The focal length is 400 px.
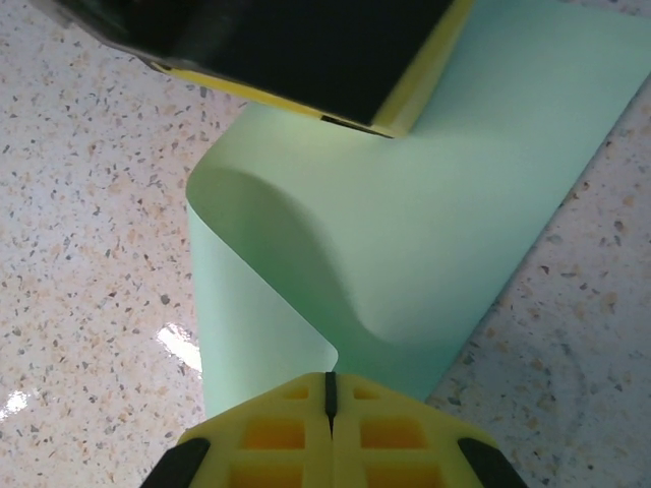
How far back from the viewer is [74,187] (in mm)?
154

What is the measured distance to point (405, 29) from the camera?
7.1cm

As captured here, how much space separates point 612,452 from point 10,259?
21.4 cm

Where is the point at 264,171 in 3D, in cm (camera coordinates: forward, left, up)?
(13.0, 2.0, 2.5)

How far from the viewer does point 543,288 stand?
0.10 metres

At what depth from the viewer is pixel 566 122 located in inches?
4.15

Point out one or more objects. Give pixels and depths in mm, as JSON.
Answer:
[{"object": "paper", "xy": [459, 204], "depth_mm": 111}]

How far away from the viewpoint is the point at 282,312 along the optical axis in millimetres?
124

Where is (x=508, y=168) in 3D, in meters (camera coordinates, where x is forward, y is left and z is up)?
(0.109, -0.050, 0.022)

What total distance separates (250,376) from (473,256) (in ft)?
0.25

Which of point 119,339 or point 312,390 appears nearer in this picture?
point 312,390

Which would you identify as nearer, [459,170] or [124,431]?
[459,170]

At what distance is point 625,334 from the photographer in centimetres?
9.7

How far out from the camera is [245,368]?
125 millimetres

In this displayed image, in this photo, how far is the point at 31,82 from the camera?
167 millimetres

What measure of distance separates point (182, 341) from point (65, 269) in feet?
0.20

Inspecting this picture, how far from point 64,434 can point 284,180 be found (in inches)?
4.86

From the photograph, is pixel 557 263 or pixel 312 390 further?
pixel 557 263
